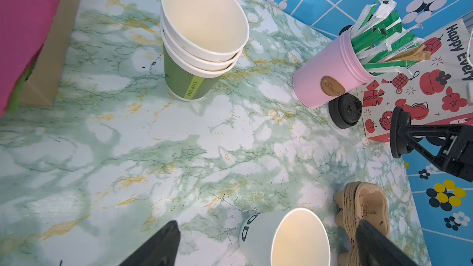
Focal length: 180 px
**Question:** which direction should the robot hand go, and how much, to face the paper cup at pixel (x=283, y=238) straight on
Reply in plain English.
**Answer:** Needs 0.032 m to the right and 0.192 m down to point at the paper cup at pixel (x=283, y=238).

**Question:** Which way is the black lid from the fingertips, left or right, and how far? Tell me briefly.
**Answer:** About 0.213 m to the right, I think.

**Question:** Is the paper cup at pixel (x=283, y=238) still farther away than 0.17 m along the line the tool tip is pointing? (yes/no)
**Answer:** no

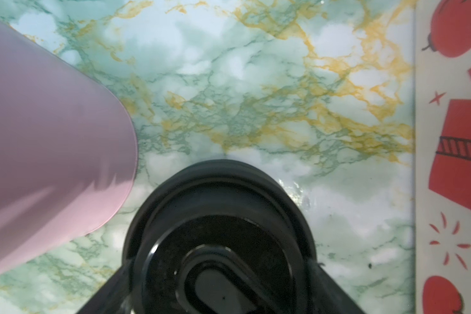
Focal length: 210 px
**Question:** which direction should the robot hand go, and how much, to face the pink tumbler straight on
Reply in plain English.
**Answer:** Needs 0.056 m to the left and 0.064 m up to point at the pink tumbler.

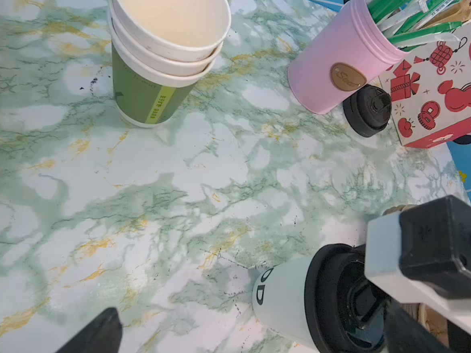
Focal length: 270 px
**Question:** which direction should the robot hand go, and how much, to face the paper cup at pixel (x=150, y=93) straight on
Reply in plain English.
**Answer:** Needs 0.084 m to the left and 0.037 m up to point at the paper cup at pixel (x=150, y=93).

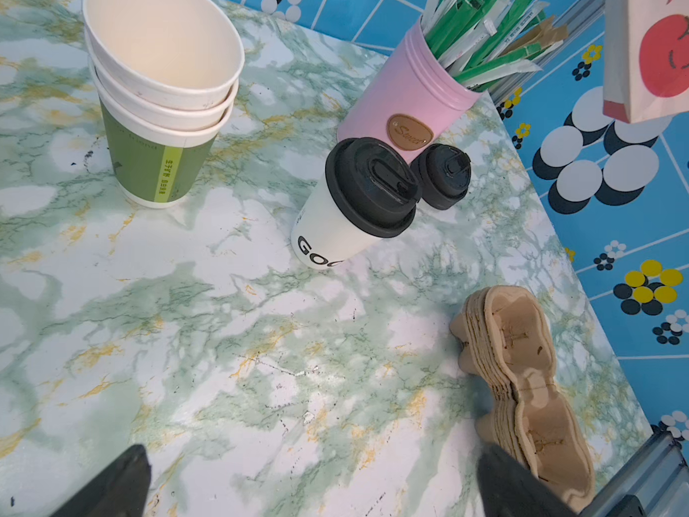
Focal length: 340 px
**Question:** which direction should the robot hand go, and how much, to face the pink tumbler straight on
Reply in plain English.
**Answer:** Needs 0.113 m to the right and 0.078 m up to point at the pink tumbler.

